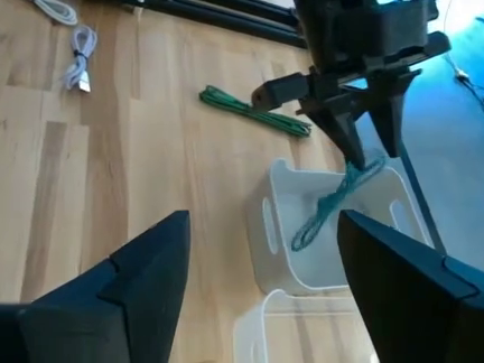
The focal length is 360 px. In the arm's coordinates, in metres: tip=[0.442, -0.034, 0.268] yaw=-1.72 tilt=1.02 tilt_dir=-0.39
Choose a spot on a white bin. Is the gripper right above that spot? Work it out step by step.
White bin: at (329, 239)
Going straight down, the gripper lands at: (135, 349)
Offset right in the image ≈ 0.224 m
Offset up in the image ≈ 0.138 m
Image right, in the arm's axes = (cos(yaw), sin(yaw)) = (cos(-1.72), sin(-1.72)) = (-0.149, -0.989)
Image up, in the arm's axes = (-sin(yaw), cos(yaw)) = (0.989, -0.149)
Move = offset right × image right + offset up × image up = 0.224 × (-0.149, -0.989) + 0.138 × (0.989, -0.149) = (0.103, -0.242) m
New position = tip + move = (0.442, -0.034) + (0.103, -0.242) = (0.545, -0.276) m
Length of the move = √(0.103² + (-0.242)²) = 0.263 m
Lined up (within 0.02 m)? 0.263 ≥ 0.02, so no
